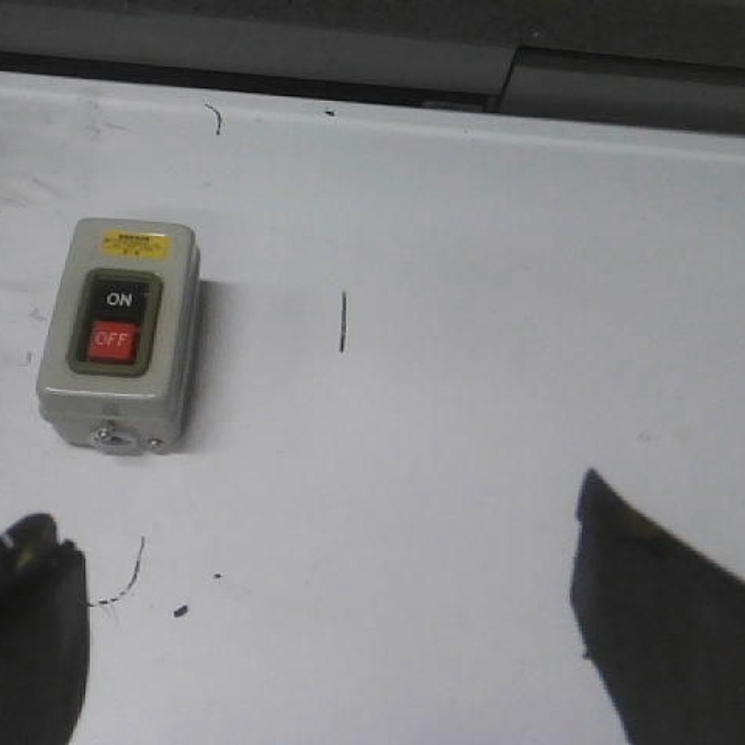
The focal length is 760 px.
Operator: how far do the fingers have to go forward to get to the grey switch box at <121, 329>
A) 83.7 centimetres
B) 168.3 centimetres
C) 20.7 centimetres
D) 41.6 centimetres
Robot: C
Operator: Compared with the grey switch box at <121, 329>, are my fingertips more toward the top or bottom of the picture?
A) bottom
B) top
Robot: A
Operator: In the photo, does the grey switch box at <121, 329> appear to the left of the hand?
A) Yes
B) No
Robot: A
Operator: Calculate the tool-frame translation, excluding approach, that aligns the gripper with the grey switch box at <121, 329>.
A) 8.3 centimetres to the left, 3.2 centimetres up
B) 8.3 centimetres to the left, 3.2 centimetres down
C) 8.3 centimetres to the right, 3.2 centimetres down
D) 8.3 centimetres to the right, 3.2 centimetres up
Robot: B
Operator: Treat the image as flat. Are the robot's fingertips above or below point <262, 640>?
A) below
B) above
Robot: B
